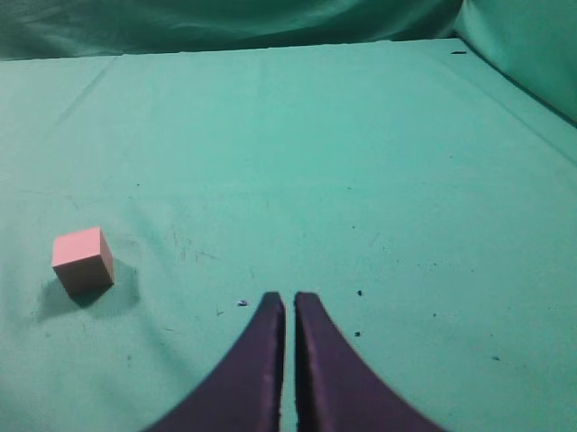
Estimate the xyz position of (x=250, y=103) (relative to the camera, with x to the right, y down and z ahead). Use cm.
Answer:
(-4.9, -11.5, 53.2)

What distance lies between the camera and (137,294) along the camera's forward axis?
30.6cm

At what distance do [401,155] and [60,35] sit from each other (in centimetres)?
60.5

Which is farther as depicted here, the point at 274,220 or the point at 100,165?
the point at 100,165

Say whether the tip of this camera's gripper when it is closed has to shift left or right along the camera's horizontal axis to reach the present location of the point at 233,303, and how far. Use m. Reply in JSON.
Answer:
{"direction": "left", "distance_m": 0.037}

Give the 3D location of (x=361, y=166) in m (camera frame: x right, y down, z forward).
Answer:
(0.066, -0.031, 0.411)

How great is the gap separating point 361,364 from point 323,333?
12mm

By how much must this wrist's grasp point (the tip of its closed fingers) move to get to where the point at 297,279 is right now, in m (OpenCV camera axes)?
(0.006, 0.030, 0.186)

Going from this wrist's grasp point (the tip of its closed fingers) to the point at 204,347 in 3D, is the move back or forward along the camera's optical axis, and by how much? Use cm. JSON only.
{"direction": "forward", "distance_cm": 14.8}

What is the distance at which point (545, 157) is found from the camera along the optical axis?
0.402m

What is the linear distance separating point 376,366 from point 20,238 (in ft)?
0.973

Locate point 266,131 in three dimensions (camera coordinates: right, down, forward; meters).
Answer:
(-0.026, -0.073, 0.475)

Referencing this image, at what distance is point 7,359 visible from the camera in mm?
272

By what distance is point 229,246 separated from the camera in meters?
0.338

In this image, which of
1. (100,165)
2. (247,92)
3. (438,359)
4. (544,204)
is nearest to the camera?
(438,359)

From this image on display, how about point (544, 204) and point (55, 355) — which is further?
point (544, 204)

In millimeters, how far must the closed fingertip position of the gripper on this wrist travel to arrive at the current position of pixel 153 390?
170

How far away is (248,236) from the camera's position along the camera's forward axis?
0.346 metres

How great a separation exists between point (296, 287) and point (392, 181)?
0.144 metres

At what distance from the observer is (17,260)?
34.2 centimetres

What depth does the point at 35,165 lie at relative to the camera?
45.3cm

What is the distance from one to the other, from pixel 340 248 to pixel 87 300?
0.180 meters

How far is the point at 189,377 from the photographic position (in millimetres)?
254

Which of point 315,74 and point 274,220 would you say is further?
point 315,74

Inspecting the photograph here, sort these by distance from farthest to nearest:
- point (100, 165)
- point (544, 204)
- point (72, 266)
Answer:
point (100, 165)
point (544, 204)
point (72, 266)

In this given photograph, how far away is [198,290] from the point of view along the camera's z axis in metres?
0.305

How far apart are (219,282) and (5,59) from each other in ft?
2.167
